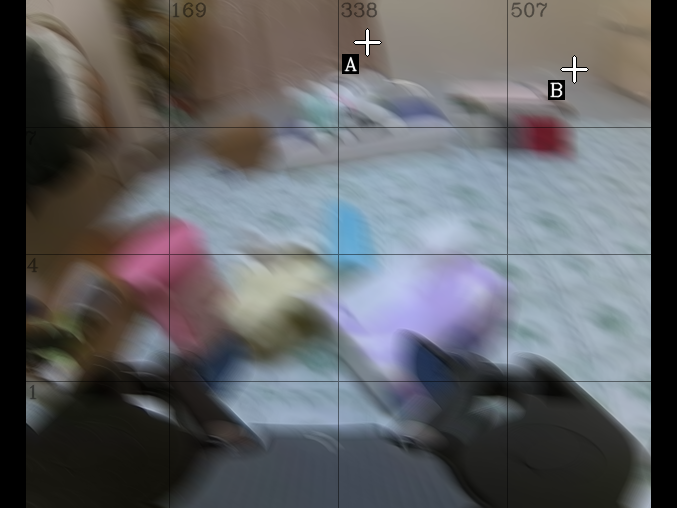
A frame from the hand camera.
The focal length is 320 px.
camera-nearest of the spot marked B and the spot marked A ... The spot marked B
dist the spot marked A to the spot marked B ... 124.5 centimeters
